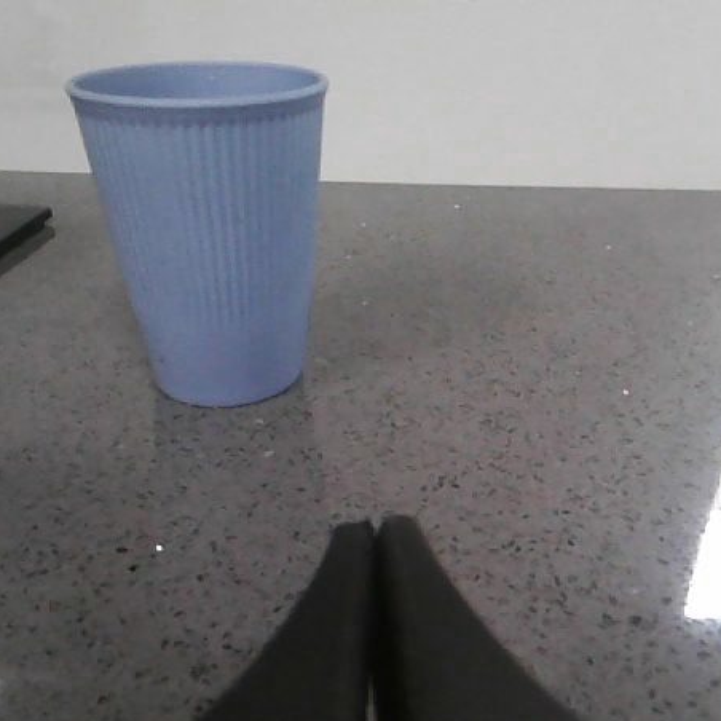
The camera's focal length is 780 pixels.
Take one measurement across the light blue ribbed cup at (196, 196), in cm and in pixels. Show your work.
Real span ~ 12.3 cm
Edge pixels: (196, 63), (196, 405)
Apparent span = 405 - 63 = 342 px
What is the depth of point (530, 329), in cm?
34.9
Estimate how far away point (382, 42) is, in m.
0.506
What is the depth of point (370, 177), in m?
0.546
